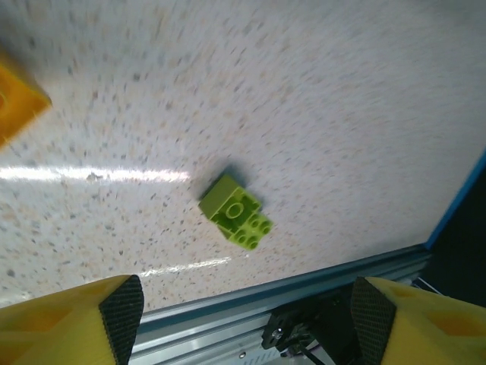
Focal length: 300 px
### How much should the hand move up or down, in its own frame, to line up with the orange-yellow container seen at 24,100?
(a) down: 0.048 metres (b) up: 0.048 metres
b

### How big is the gap between the gripper tips and the lime green lego?
(a) 0.357 metres (b) 0.117 metres (c) 0.205 metres (d) 0.067 metres
b

### How far forward, along the gripper's axis, is the orange-yellow container seen at 24,100 from the tips of the jaws?
(a) 0.053 metres (b) 0.117 metres (c) 0.255 metres (d) 0.557 metres
a

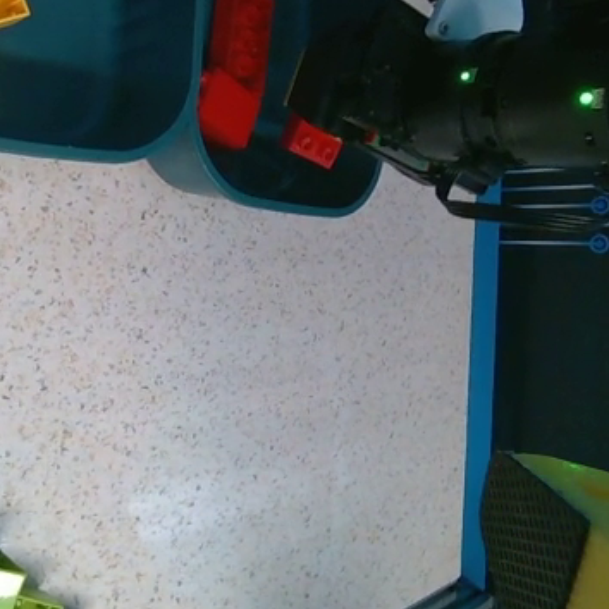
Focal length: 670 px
### How big is the gap between the gripper tips and the red lego seen at 300,141?
(a) 0.329 metres (b) 0.183 metres
a

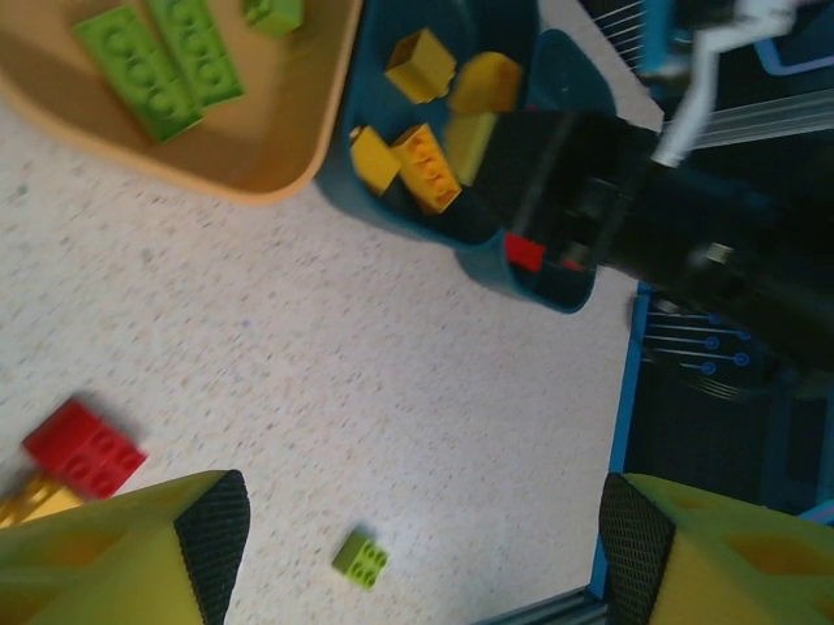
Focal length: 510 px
### How big is the gap between the gripper tips and the lime green lego seen at 120,42?
(a) 0.286 metres (b) 0.767 metres (c) 0.468 metres (d) 1.257 metres
a

